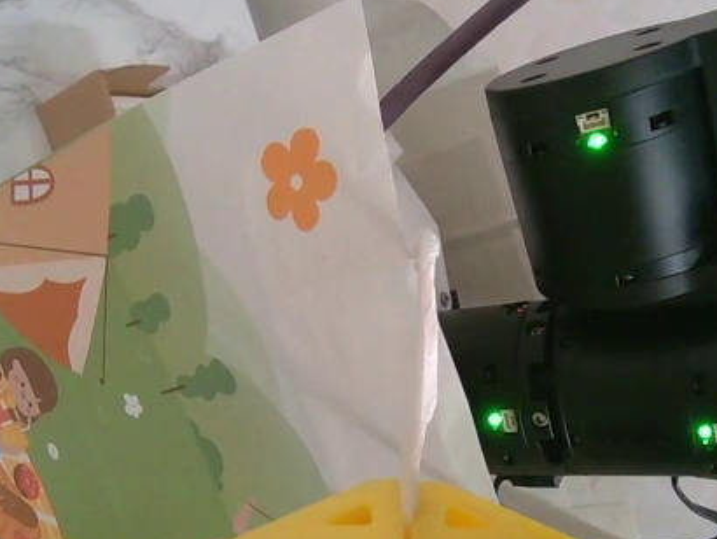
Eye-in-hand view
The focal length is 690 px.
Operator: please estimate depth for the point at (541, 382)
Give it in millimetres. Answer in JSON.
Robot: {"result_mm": 193}
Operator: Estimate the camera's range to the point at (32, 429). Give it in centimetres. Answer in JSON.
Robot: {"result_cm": 24.6}
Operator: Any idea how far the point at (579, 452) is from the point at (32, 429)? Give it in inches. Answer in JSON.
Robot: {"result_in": 7.4}
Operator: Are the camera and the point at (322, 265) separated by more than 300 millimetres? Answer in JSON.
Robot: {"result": false}
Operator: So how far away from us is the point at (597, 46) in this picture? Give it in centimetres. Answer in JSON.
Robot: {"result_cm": 18.2}
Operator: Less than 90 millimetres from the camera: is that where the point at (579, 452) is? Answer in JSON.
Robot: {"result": false}
